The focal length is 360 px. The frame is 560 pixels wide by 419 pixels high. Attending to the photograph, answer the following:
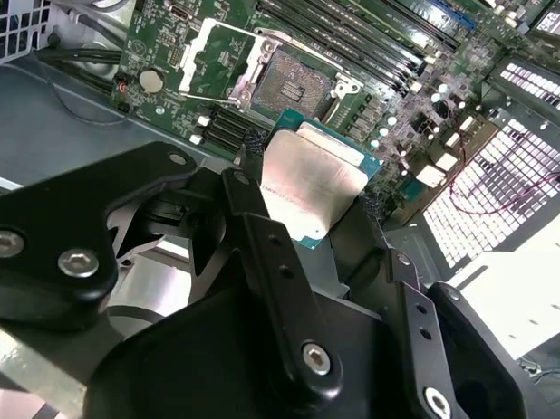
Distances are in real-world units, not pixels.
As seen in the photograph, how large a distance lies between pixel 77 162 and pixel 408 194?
0.991 feet

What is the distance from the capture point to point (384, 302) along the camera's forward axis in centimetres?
9.8

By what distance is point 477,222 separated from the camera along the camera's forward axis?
28.2 centimetres

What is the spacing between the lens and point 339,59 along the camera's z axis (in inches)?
11.81

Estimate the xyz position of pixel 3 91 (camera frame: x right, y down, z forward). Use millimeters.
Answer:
(-213, -91, 272)

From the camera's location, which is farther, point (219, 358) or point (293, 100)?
point (293, 100)

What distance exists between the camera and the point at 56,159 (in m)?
0.24

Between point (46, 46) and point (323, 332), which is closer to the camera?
point (323, 332)

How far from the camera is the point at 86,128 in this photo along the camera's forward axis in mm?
289

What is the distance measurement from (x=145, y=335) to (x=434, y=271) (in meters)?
0.28

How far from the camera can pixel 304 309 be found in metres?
0.07

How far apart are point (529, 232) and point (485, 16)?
0.476 ft

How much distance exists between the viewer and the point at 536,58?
9.64 inches

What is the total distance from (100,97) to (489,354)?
0.35m

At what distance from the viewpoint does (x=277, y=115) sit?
330mm

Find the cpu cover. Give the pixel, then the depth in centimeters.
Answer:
(217, 60), 30.4 centimeters

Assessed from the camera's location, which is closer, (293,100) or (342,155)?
(342,155)

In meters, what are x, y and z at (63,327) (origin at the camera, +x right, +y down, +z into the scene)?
(-0.037, 0.020, 0.060)
